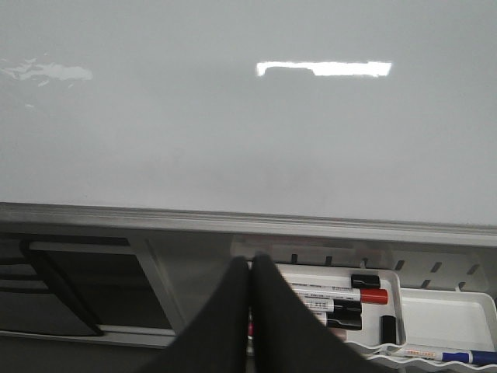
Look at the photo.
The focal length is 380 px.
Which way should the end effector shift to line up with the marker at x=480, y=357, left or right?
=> right
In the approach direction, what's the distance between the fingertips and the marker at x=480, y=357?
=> 0.202 m
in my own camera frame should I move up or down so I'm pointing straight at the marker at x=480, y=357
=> down
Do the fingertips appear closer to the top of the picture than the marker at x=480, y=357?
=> yes
